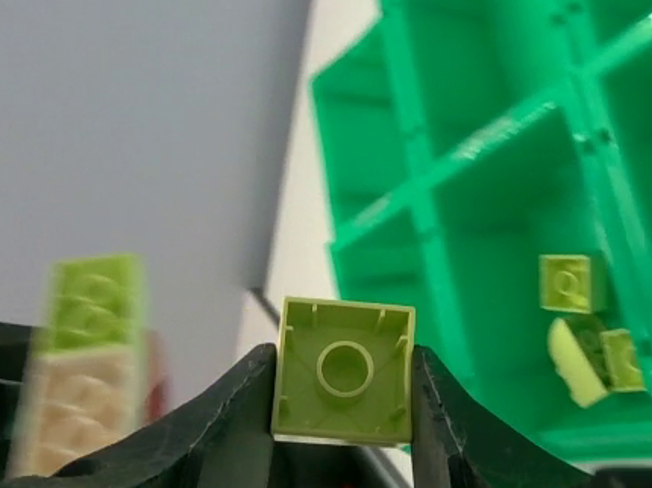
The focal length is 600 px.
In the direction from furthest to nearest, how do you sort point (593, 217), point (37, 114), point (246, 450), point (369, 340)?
point (37, 114) > point (593, 217) > point (369, 340) > point (246, 450)

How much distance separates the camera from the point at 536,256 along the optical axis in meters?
0.368

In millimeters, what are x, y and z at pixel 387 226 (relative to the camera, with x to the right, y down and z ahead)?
(42, -11, 404)

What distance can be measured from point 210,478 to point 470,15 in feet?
1.307

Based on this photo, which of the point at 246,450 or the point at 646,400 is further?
the point at 646,400

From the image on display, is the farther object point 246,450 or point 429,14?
point 429,14

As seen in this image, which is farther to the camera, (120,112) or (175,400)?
(175,400)

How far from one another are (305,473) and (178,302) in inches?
12.97

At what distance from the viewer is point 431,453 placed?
0.295ft

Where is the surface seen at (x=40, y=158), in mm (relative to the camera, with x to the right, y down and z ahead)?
(-303, -90, 658)

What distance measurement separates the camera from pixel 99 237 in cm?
71.9

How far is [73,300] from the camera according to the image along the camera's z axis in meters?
0.228

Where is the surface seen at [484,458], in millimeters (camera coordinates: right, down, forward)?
(21, 28, 76)

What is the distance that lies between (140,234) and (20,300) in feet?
0.509

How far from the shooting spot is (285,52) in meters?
0.724

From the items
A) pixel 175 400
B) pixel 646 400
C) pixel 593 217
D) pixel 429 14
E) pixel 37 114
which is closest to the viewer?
pixel 646 400

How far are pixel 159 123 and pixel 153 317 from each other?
255 millimetres

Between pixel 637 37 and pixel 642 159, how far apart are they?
4.8cm

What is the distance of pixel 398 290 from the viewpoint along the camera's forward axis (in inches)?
18.27

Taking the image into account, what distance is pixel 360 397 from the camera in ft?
0.447

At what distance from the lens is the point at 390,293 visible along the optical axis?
1.511 ft

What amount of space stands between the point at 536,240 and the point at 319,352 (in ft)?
0.874

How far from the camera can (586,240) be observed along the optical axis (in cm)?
34.1
